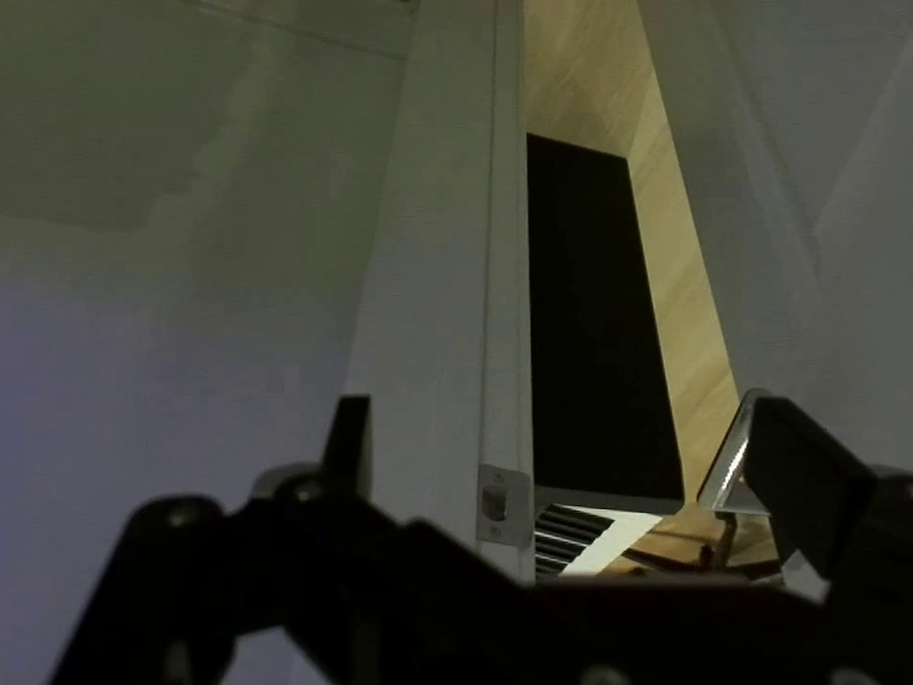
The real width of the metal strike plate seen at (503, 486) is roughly 3.8 cm.
